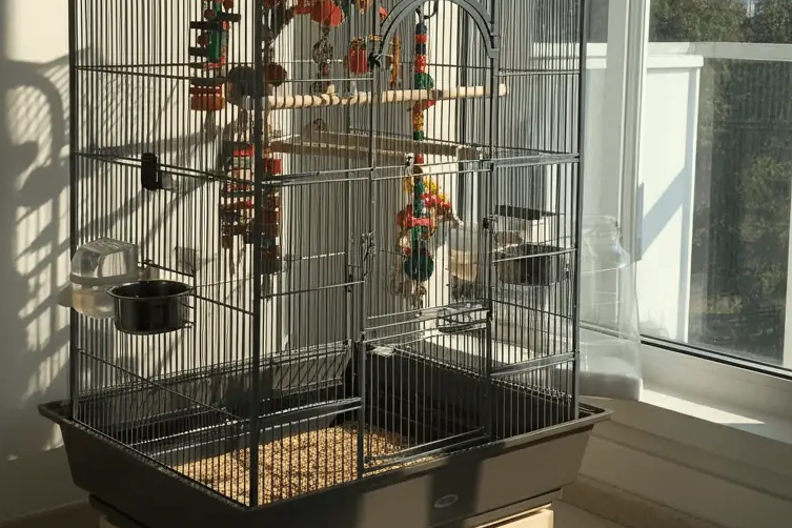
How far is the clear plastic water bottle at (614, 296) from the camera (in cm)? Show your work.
Edges: (610, 216), (610, 398)
True size ≈ 38.8 cm
Size in pixels = 398 - 216 = 182 px
Focal length ≈ 1260 px
Distance = focal length · true size / size in pixels = 1260 · 38.8 / 182 = 268.6 cm
